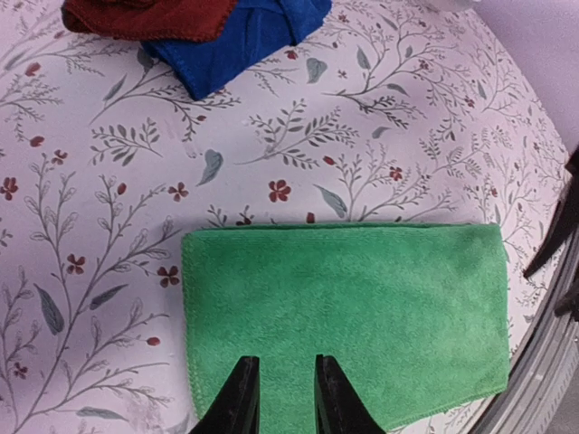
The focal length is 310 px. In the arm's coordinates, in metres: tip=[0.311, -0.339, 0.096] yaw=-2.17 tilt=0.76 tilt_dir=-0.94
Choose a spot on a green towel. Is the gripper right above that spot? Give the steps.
Green towel: pixel (394, 298)
Where the gripper would land: (246, 336)
Error right in the picture ≈ 0.103 m
Error up in the picture ≈ 0.019 m
Picture right, in the arm's axes = (cos(yaw), sin(yaw)) = (cos(-2.17), sin(-2.17)) = (-0.564, -0.826)
Picture up, in the arm's axes = (-sin(yaw), cos(yaw)) = (0.826, -0.564)
Move = error right × picture right + error up × picture up = 0.103 × (-0.564, -0.826) + 0.019 × (0.826, -0.564) = (-0.042, -0.096) m
Target = tip + move = (0.311, -0.339) + (-0.042, -0.096) = (0.269, -0.435) m
Distance to move = √((-0.042)² + (-0.096)²) = 0.105 m
Lined up (within 0.02 m)? 0.105 ≥ 0.02, so no
